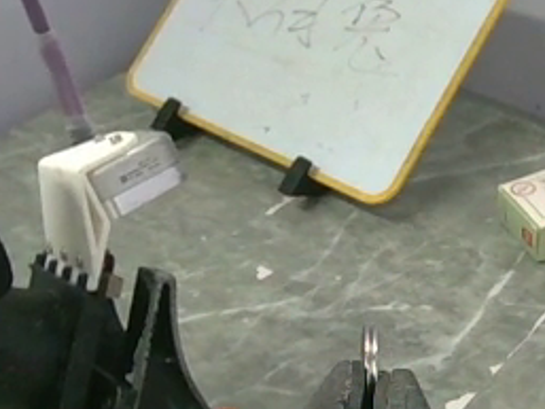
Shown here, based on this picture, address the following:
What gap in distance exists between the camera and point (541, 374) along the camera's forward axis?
47.7cm

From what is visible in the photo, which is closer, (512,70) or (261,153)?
(261,153)

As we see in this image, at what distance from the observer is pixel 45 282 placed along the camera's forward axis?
0.38m

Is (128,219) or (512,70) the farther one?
(512,70)

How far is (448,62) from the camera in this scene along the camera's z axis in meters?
0.60

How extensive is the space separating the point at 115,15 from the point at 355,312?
1.489ft

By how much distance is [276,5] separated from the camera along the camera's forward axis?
0.71 meters

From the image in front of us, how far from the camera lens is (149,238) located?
63.8 centimetres

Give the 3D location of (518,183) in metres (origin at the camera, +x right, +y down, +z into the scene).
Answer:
(0.172, -0.015, 0.572)

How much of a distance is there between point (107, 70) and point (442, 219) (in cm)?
41.6

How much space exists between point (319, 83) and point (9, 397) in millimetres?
379

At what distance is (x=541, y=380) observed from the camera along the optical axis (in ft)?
1.55

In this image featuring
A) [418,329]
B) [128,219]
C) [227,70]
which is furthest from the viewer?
[227,70]

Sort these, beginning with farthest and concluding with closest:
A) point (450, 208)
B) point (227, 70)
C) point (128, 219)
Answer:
point (227, 70) → point (128, 219) → point (450, 208)

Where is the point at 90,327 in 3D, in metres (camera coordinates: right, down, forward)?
(-0.075, 0.052, 0.363)

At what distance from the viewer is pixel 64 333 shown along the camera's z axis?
36.2 centimetres

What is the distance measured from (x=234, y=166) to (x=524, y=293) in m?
0.27

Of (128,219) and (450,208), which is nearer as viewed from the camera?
(450,208)

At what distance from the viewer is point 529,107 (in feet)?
2.37

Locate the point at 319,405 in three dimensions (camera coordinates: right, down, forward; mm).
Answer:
(7, 29, 119)

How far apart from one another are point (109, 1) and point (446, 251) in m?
0.45

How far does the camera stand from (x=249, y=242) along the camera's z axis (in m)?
0.62

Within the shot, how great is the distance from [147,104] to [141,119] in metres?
0.02
